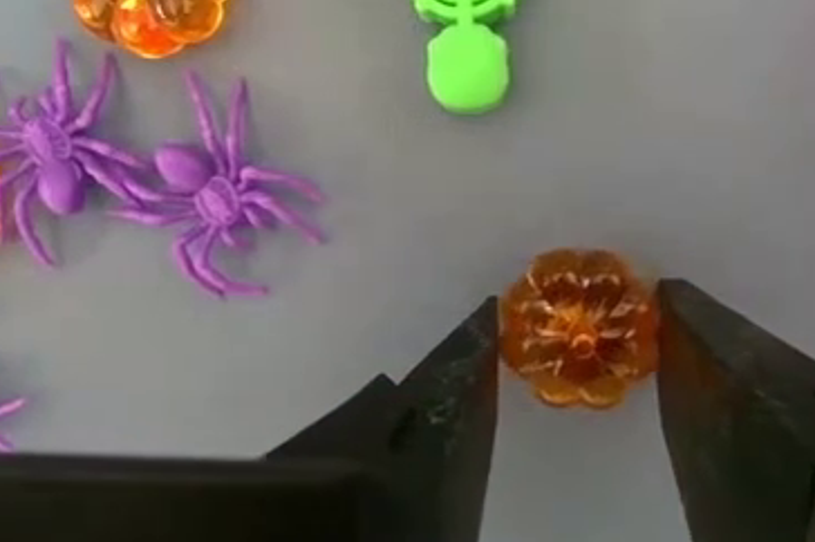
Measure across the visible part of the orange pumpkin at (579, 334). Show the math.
Physical size: about 2.2 cm
Endpoints: (579, 249), (579, 406)
Apparent size = 406 - 249 = 157 px
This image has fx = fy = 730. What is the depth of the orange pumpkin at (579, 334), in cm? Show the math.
Depth = focal length * physical size / apparent size = 730 * 2.2 / 157 = 10.2 cm
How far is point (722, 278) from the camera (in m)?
0.11
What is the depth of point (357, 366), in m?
0.11
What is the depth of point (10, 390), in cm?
11.6
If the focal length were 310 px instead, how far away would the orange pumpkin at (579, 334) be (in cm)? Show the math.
Depth = focal length * physical size / apparent size = 310 * 2.2 / 157 = 4.3 cm
